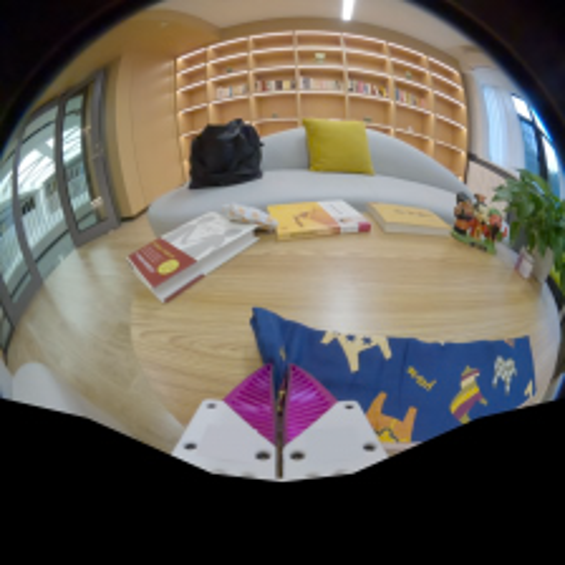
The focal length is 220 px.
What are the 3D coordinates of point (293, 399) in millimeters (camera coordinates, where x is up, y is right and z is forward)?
(-63, 6, 105)

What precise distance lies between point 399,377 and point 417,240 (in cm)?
34.7

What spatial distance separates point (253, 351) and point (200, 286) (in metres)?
0.147

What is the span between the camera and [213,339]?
0.807ft

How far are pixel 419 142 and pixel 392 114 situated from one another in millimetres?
601

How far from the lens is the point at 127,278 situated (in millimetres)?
1140

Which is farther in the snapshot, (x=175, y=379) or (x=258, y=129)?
(x=258, y=129)

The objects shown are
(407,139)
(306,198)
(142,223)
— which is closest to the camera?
(306,198)

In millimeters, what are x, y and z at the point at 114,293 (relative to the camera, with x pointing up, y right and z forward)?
(-73, -1009, 1034)

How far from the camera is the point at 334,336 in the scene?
22.4 centimetres

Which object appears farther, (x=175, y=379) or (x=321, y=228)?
(x=321, y=228)

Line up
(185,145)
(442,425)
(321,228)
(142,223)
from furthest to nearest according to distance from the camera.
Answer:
(185,145)
(142,223)
(321,228)
(442,425)

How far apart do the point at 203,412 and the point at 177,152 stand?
3113mm

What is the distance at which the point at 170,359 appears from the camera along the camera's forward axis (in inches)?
8.73

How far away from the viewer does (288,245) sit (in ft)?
1.322

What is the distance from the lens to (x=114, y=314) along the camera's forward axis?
90.9 centimetres

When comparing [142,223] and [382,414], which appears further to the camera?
[142,223]

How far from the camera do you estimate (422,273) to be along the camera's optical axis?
325 millimetres

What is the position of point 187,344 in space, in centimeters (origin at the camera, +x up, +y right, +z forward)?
(-7.5, -11.3, 23.9)

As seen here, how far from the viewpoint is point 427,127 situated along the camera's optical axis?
1805 mm

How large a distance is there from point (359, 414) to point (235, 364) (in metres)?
0.162

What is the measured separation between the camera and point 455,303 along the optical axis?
0.872 ft

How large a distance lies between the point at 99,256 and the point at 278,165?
1.681 metres
